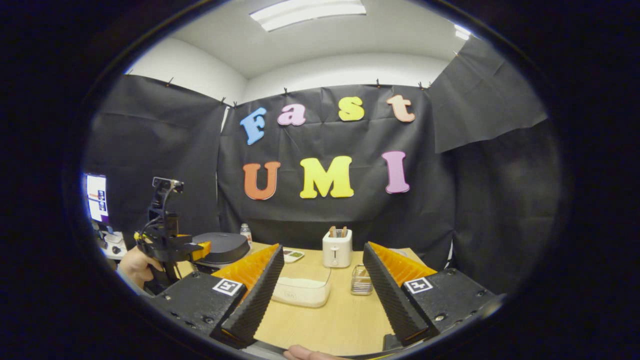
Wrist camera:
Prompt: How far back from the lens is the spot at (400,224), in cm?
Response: approximately 96.0 centimetres

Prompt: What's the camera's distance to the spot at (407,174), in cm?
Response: approximately 98.8 centimetres

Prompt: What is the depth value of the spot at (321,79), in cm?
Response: approximately 134.5 centimetres

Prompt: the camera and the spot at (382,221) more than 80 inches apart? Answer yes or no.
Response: no

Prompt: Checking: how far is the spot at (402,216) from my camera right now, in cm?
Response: approximately 96.3 centimetres

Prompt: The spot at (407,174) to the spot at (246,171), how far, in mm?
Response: approximately 1200 millimetres

